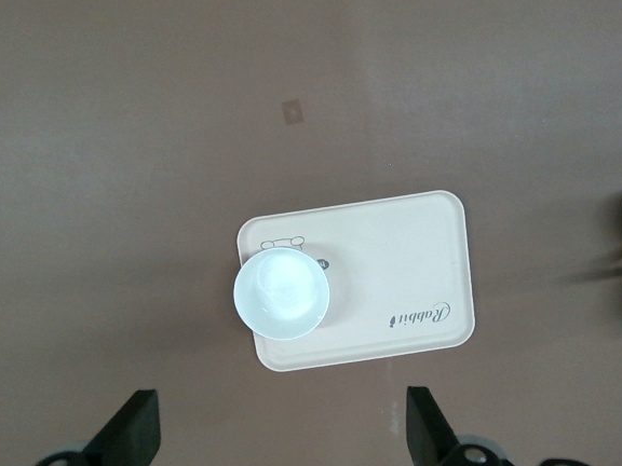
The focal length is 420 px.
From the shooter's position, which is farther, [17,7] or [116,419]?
[17,7]

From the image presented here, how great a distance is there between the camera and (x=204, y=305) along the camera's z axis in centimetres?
57.8

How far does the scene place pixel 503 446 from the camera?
60.7 centimetres

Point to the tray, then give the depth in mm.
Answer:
[416,265], 571 mm

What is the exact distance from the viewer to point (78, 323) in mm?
580

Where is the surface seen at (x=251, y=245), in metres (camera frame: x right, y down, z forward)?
(-0.081, 0.017, 0.566)

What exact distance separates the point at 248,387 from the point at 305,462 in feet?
0.47

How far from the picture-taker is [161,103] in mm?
543

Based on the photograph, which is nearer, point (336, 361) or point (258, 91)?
point (258, 91)

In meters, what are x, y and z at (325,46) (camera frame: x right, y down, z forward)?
(0.019, -0.238, 0.536)

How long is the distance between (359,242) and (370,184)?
0.257ft

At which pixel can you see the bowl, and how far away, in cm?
(280,293), 56.1 cm

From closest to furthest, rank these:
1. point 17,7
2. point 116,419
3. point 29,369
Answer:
1. point 116,419
2. point 17,7
3. point 29,369

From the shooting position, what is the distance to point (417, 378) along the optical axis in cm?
59.3

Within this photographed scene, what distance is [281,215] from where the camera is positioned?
0.56m

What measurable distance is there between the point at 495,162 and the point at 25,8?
0.64 meters

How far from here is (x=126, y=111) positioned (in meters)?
0.54

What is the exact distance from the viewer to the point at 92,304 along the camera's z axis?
1.892 ft

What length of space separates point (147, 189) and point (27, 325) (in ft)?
0.85
